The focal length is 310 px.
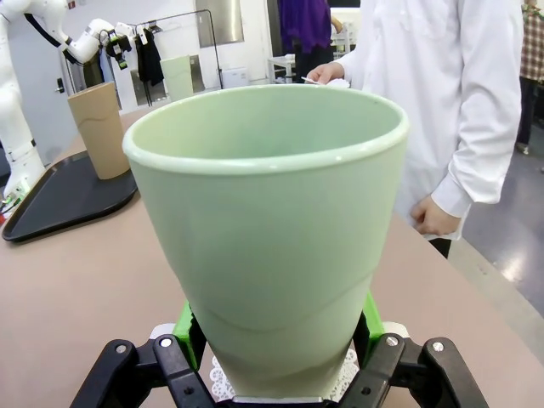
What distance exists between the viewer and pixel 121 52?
0.83 metres

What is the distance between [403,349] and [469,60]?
0.51 m

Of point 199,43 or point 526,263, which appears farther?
point 199,43

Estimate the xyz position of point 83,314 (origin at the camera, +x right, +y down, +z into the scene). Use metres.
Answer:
(-0.177, 0.094, 0.232)

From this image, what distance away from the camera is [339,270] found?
7.0 cm

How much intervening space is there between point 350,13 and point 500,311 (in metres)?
2.92

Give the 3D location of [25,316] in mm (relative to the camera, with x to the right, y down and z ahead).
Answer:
(-261, 108, 229)

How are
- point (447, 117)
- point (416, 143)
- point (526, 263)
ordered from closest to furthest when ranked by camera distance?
1. point (447, 117)
2. point (416, 143)
3. point (526, 263)

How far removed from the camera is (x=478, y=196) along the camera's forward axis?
47.1 centimetres

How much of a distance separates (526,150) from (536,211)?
1.32m

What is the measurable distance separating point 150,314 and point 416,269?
227 millimetres

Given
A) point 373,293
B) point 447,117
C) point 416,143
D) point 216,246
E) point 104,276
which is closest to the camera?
point 216,246

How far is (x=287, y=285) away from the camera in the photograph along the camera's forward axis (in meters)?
0.07

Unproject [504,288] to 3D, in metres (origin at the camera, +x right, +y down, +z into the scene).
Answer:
(1.208, 0.405, 1.290)

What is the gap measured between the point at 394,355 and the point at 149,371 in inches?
3.18

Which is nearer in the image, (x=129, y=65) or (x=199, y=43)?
(x=129, y=65)

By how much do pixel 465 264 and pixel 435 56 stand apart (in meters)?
1.41

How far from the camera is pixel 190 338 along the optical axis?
0.334ft

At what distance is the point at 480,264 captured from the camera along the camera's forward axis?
4.807 feet

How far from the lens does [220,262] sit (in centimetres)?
6.5

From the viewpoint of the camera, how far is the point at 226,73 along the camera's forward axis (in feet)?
12.68

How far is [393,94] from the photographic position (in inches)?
20.91

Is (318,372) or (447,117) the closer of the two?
(318,372)
